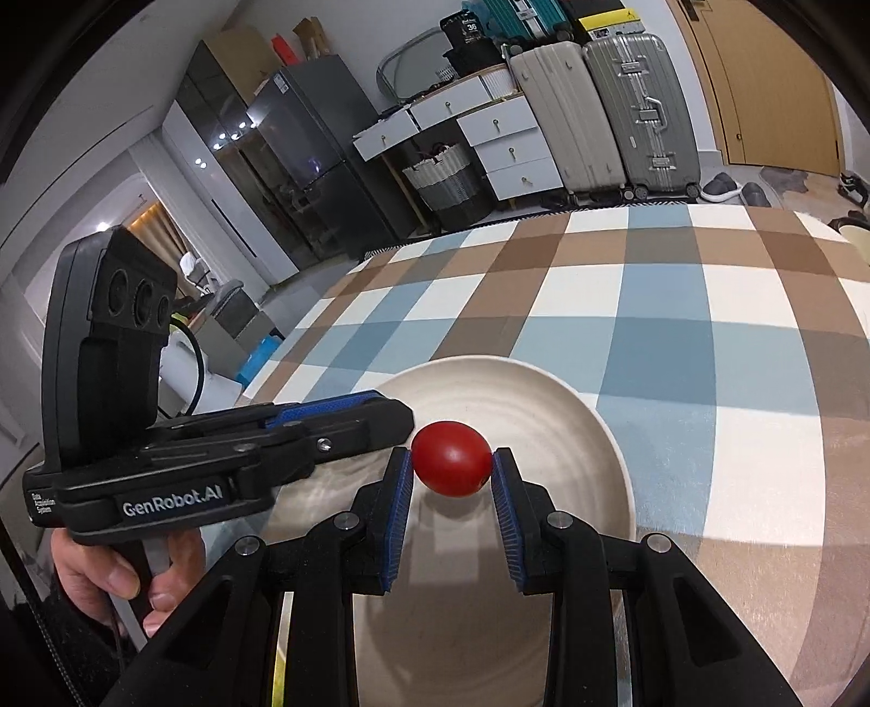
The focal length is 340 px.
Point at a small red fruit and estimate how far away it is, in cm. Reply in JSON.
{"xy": [452, 458], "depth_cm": 11.6}
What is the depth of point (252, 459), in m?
0.08
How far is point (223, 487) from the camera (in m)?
0.07
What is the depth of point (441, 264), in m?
0.37
